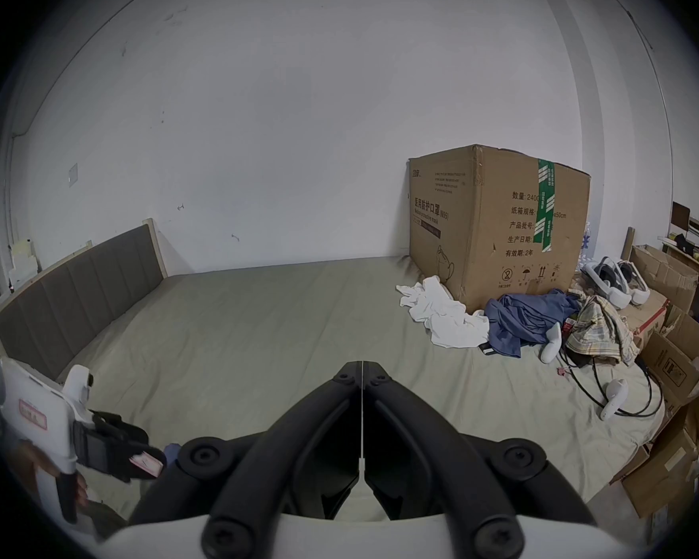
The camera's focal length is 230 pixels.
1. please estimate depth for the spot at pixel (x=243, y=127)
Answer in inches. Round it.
34
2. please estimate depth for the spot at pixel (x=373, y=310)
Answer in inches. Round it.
28
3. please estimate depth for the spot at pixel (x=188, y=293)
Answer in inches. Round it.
36
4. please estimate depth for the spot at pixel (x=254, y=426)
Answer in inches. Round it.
14
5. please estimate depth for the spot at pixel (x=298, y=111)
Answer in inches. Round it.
34
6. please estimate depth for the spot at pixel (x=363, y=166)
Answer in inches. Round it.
39
